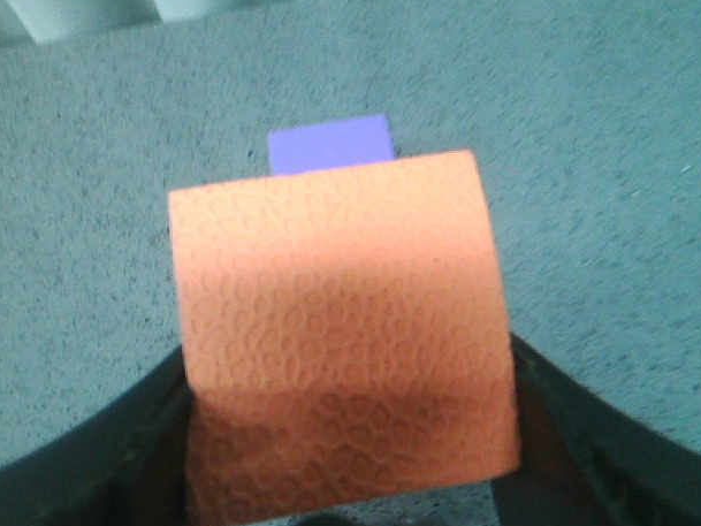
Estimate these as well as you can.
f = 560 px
Q1. Taking depth into account, what's the distance between pixel (x=304, y=432) and pixel (x=524, y=40)?
A1. 35.2 centimeters

Q2. I want to know how far pixel (x=663, y=74) is from the camera.
A2. 35.0 centimeters

Q3. Identify whichever of pixel (x=524, y=40) and pixel (x=471, y=239) lies farther from the camera.
A3. pixel (x=524, y=40)

Q4. i need the depth for pixel (x=516, y=101)
A4. 35.1 centimeters

Q5. Of pixel (x=594, y=219) and pixel (x=304, y=432), which lies nearer to the camera?
A5. pixel (x=304, y=432)

